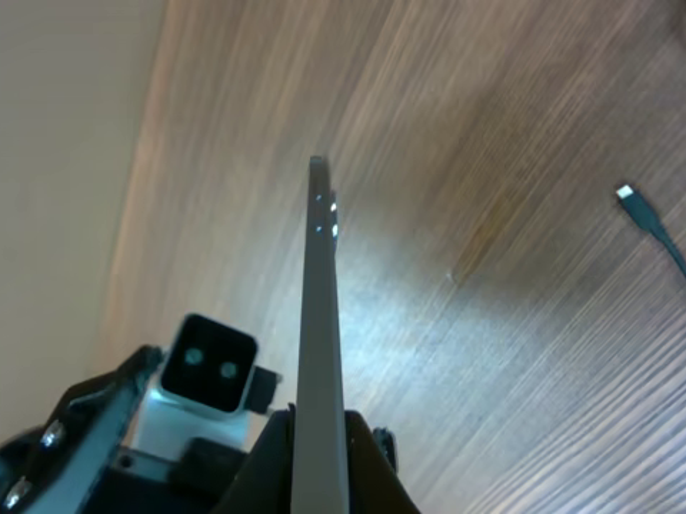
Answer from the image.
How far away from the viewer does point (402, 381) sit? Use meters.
0.430m
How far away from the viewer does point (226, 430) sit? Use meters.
0.208m
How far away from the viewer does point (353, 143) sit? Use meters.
0.398m
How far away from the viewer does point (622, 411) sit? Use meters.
0.343m
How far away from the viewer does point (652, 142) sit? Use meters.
0.297m
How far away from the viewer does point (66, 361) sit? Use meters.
0.665m
